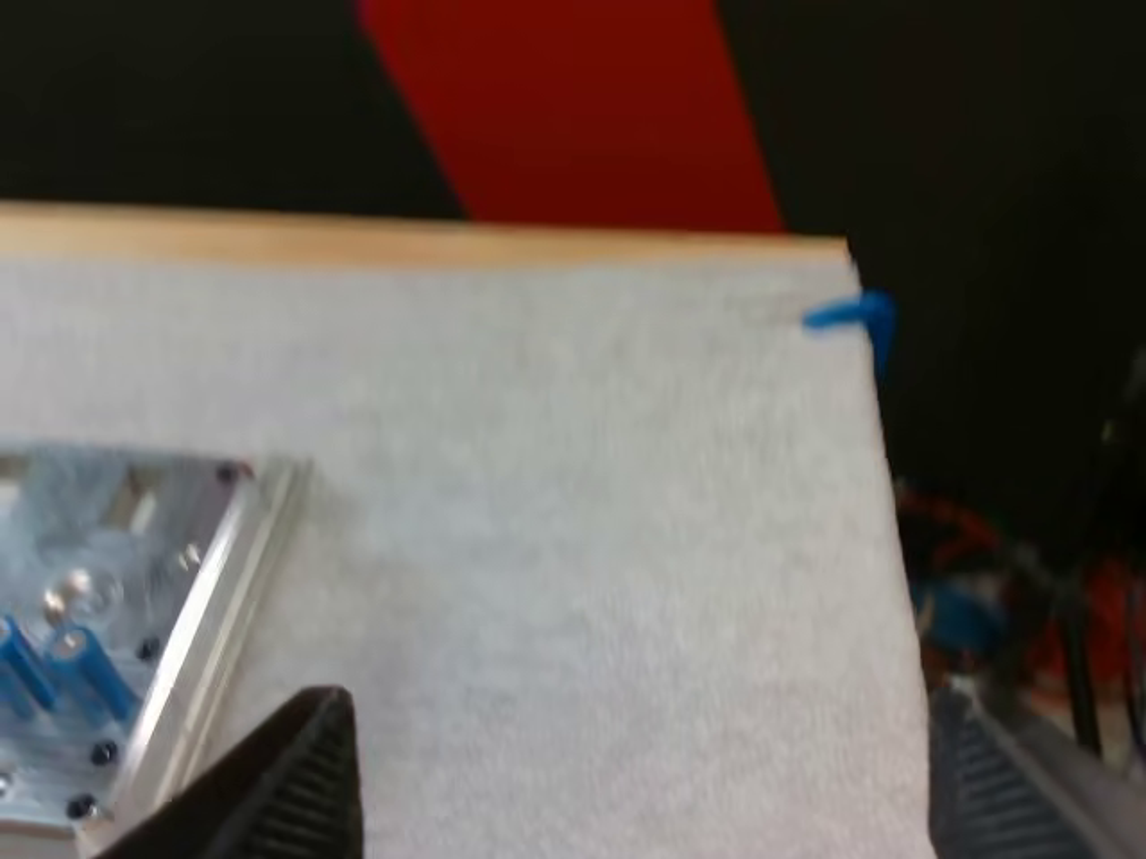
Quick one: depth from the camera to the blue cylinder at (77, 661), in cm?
~41.8 cm.

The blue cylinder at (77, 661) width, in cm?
~1.9 cm.

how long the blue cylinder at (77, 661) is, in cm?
~4.2 cm.

